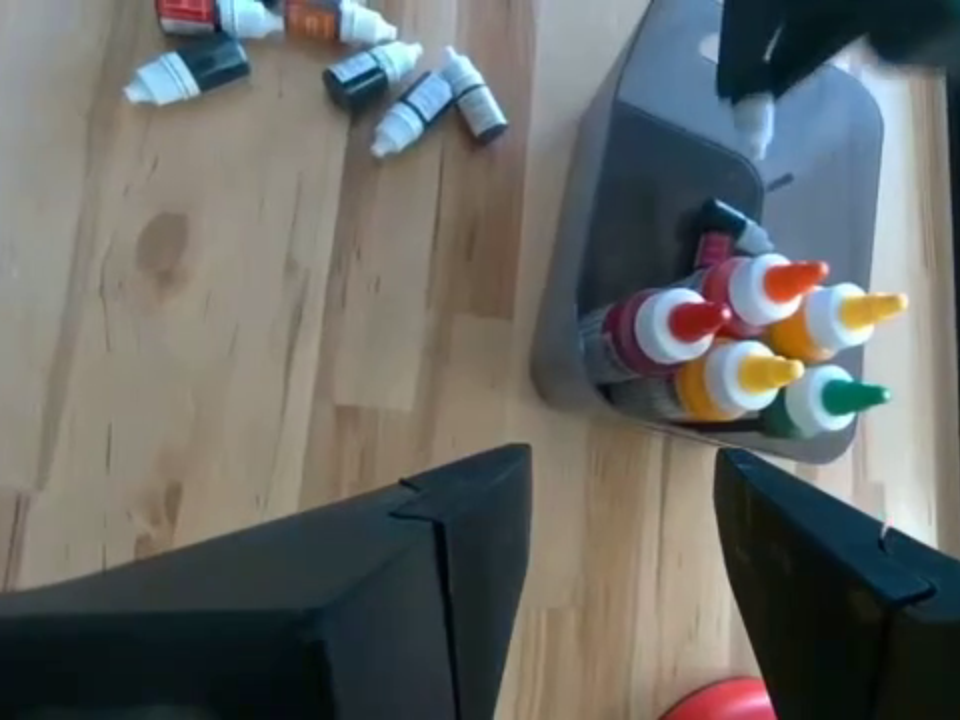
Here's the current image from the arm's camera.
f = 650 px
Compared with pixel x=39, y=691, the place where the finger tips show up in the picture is higher.
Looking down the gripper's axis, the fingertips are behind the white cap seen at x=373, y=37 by 0.235 metres.
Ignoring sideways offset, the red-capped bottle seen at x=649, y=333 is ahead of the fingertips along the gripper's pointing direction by 0.128 metres.
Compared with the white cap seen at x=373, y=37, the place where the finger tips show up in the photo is lower.
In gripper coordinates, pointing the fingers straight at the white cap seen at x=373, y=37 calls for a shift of 0.102 metres to the left and 0.091 metres up.
